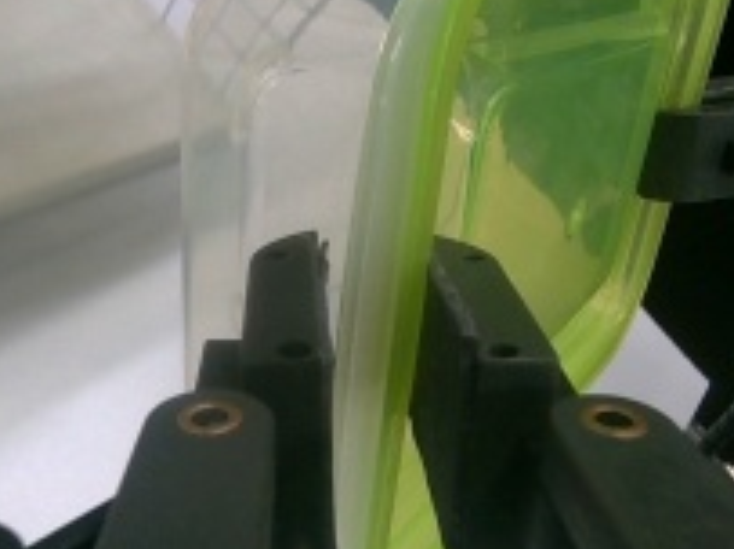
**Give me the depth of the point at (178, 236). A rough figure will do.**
0.36 m or so.

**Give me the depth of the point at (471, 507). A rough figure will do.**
0.09 m or so.

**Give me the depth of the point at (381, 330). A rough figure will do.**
0.10 m or so.

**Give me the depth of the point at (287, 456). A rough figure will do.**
0.08 m or so.

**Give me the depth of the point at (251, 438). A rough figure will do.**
0.07 m or so.

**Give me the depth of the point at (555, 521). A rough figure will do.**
0.08 m or so.

